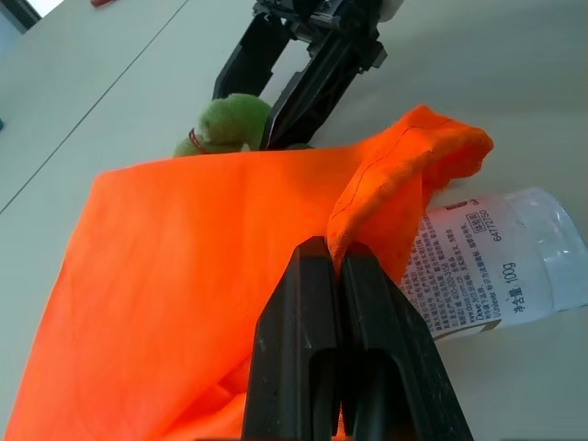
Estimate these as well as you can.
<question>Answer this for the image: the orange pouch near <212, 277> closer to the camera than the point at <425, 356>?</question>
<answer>no</answer>
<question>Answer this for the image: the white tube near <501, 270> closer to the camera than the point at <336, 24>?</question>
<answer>yes</answer>
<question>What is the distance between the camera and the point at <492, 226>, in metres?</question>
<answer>~0.118 m</answer>
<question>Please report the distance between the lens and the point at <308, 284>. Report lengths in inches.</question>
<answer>~2.8 in</answer>
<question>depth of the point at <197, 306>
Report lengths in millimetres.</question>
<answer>~117 mm</answer>
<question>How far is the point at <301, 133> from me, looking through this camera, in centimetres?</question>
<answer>~17.8 cm</answer>
